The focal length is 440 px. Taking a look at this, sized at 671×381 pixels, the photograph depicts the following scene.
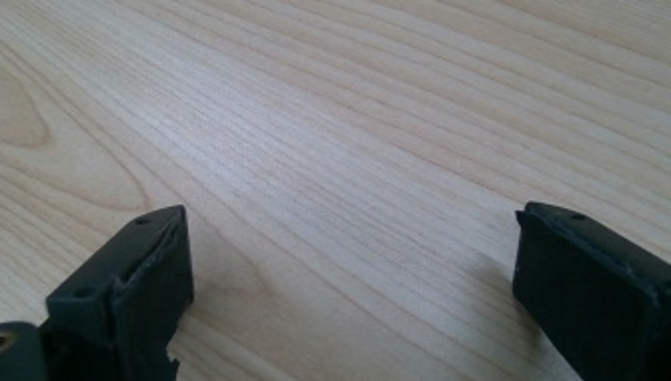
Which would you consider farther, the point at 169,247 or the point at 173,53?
the point at 173,53

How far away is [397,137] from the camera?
5.04 inches

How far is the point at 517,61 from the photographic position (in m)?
0.145

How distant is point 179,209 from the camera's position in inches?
3.35

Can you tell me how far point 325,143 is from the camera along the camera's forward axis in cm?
12.6

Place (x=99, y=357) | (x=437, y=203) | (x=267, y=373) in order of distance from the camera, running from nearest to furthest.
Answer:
(x=99, y=357), (x=267, y=373), (x=437, y=203)

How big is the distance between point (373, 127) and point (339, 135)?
0.41 inches

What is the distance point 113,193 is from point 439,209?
88 millimetres

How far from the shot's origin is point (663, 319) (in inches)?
2.34

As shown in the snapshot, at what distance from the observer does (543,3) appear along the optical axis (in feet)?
0.520

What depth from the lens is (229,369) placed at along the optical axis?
3.74 inches

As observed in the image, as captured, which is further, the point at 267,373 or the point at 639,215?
the point at 639,215

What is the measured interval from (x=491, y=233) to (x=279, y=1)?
0.352 ft

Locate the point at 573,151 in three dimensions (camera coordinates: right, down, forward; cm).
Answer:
(6.9, -1.1, 12.8)

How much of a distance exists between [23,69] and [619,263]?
167 mm

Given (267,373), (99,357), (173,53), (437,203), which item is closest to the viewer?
(99,357)

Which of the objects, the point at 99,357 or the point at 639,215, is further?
the point at 639,215

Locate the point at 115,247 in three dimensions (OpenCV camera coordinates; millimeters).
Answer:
(-36, 9, 70)

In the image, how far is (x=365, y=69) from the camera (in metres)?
0.141

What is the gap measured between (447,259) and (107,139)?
100 mm

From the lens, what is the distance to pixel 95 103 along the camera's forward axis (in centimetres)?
13.0

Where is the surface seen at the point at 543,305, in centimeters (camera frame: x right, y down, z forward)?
(3.9, 2.1, 8.2)

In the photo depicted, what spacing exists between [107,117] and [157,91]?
0.055 feet
